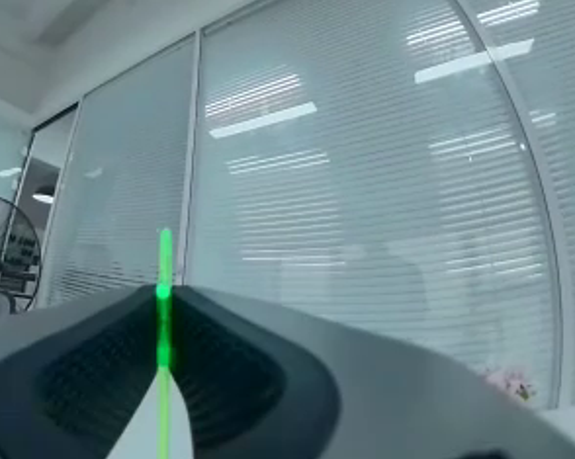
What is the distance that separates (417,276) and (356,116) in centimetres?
50.3

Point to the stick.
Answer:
(165, 395)

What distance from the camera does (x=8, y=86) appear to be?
1.713 m

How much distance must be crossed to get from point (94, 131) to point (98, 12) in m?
1.606

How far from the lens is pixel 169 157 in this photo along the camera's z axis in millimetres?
1191

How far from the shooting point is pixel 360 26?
3.273ft

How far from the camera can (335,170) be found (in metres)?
0.959

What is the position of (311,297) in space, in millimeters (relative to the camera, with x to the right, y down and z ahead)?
(73, 195, 920)

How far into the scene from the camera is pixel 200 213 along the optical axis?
1.083m

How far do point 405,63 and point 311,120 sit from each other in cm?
36.8

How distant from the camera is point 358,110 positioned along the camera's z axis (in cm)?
96.0

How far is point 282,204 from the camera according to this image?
3.270 feet

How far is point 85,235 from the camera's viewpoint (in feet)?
4.251

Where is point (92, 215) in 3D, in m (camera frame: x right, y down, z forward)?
(-0.973, -0.026, 1.304)

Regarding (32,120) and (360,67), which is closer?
(360,67)

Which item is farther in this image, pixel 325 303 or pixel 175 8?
pixel 175 8

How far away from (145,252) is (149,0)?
1843 millimetres

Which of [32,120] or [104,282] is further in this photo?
[32,120]
